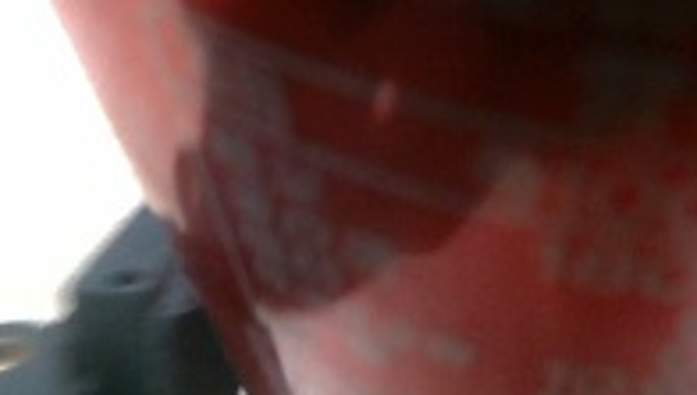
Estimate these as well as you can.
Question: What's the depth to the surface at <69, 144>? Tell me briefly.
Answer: The camera is 175 mm from the surface at <69, 144>.

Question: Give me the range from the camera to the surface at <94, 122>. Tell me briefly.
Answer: Its depth is about 178 mm.

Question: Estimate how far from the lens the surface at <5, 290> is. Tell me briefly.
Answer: The surface at <5, 290> sits about 156 mm away.

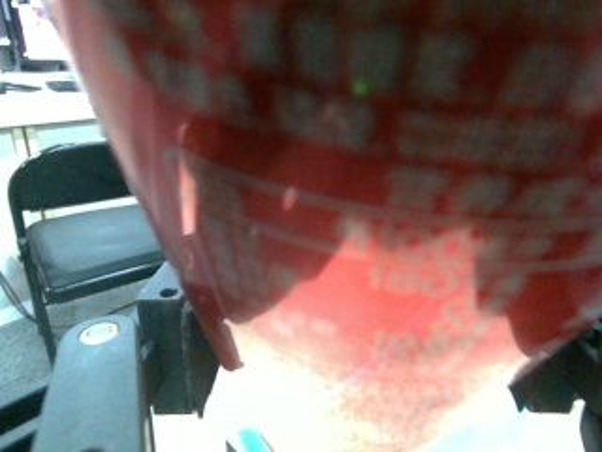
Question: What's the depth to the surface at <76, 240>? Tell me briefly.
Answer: The camera is 1165 mm from the surface at <76, 240>.

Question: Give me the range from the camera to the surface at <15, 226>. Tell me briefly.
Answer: Its depth is about 934 mm.

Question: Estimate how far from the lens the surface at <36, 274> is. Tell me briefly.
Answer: The surface at <36, 274> sits about 1034 mm away.

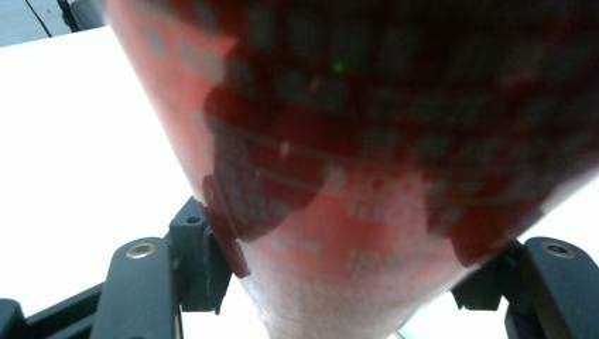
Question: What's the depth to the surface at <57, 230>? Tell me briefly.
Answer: The camera is 185 mm from the surface at <57, 230>.

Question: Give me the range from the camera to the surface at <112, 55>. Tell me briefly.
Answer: Its depth is about 340 mm.

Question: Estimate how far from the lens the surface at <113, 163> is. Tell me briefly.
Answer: The surface at <113, 163> sits about 227 mm away.

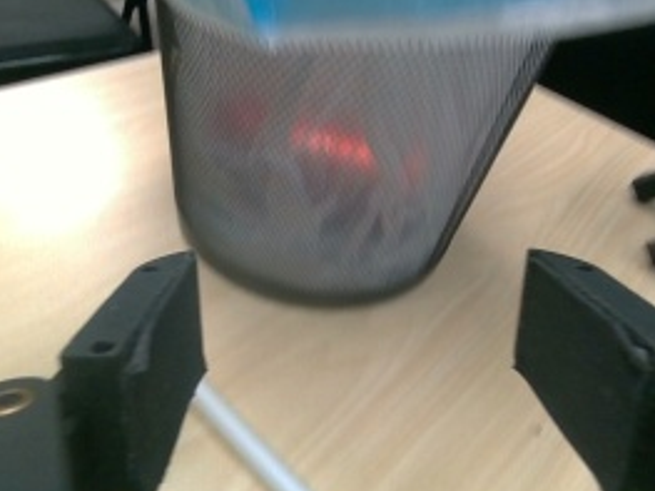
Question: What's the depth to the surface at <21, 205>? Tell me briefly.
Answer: The camera is 335 mm from the surface at <21, 205>.

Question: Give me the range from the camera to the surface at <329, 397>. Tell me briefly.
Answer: Its depth is about 274 mm.

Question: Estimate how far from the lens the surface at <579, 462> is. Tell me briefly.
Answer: The surface at <579, 462> sits about 273 mm away.

